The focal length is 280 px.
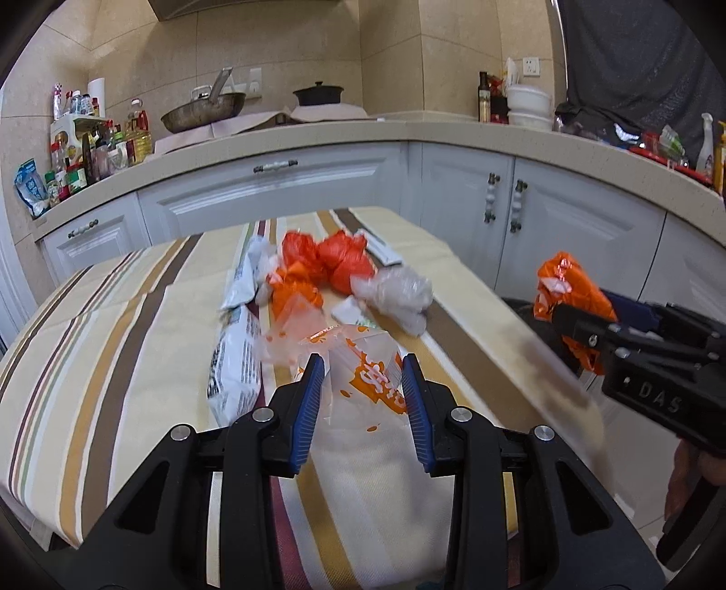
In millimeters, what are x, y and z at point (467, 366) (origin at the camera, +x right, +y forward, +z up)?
(72, 182, -51)

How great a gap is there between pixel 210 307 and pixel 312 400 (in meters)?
0.211

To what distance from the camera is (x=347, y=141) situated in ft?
2.264

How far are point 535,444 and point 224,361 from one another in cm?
17.2

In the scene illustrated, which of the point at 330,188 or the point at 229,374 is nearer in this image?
the point at 229,374

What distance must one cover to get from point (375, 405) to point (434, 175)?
0.757 meters

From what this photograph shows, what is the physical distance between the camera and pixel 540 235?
486mm

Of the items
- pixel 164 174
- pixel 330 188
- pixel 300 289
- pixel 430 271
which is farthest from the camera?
pixel 330 188

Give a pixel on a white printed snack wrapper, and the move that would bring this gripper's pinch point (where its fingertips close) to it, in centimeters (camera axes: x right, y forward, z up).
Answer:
[236,363], offset (-8.2, 3.3, -1.0)

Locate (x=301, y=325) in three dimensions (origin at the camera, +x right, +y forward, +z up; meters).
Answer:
(-0.039, 0.168, -0.019)

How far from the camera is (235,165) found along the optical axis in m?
0.605

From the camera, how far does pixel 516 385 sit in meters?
0.163

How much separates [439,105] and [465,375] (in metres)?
0.993

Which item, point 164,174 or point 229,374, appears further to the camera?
point 164,174

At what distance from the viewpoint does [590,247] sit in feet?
1.255

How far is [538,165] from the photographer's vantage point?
43.1cm

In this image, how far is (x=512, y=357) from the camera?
18.3cm

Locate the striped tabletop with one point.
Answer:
(113, 363)

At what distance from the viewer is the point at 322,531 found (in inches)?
3.74
